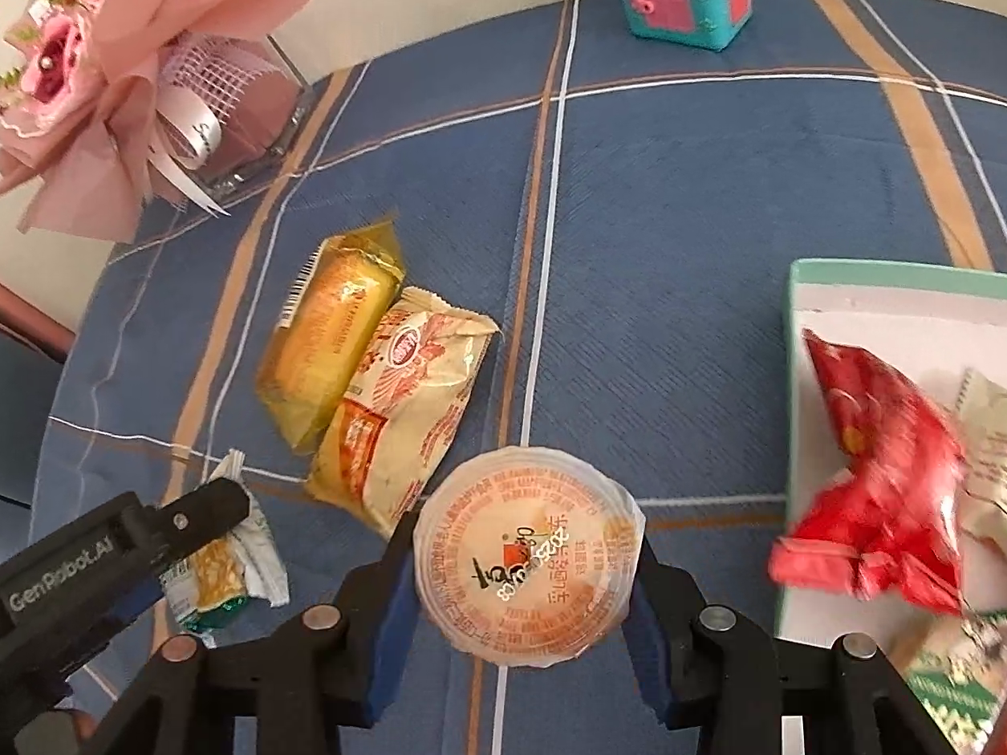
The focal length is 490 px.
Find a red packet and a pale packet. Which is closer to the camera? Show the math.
Red packet: pixel (880, 529), depth ≈ 9.7 cm
Pale packet: pixel (394, 424), depth ≈ 17.8 cm
Compare the depths: 9.7 < 17.8
Closer to the camera: red packet
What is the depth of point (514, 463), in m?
0.106
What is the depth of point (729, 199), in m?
0.191
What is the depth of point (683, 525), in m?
0.157
